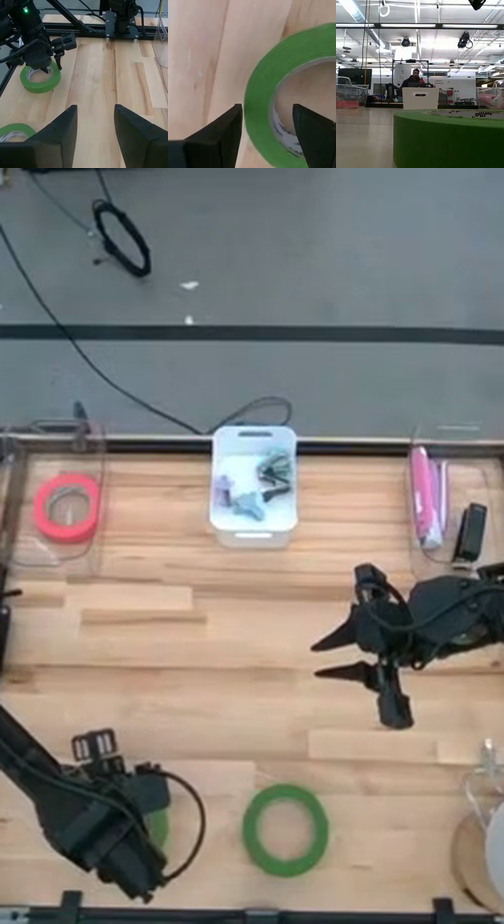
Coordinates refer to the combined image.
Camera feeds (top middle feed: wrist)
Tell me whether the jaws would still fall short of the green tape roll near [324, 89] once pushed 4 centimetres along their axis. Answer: No
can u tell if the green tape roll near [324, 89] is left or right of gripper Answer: Right
